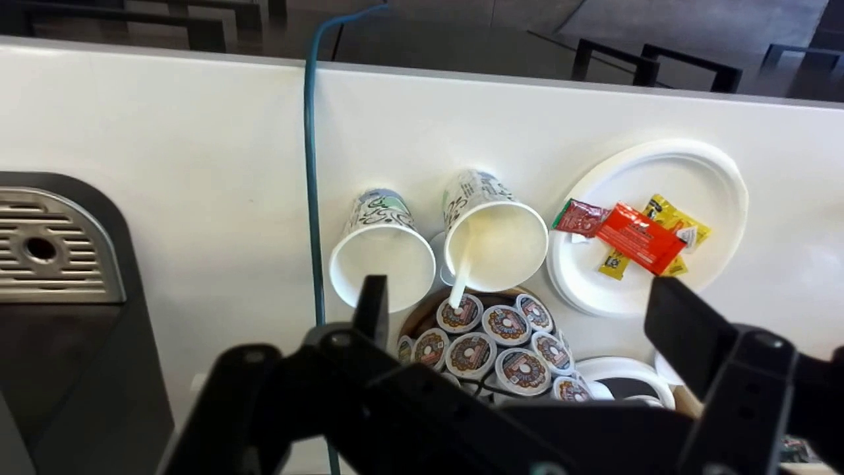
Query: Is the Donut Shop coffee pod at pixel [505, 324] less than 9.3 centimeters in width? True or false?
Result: true
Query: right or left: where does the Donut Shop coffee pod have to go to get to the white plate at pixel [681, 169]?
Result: right
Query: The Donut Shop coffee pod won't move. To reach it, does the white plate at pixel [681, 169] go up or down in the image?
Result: down
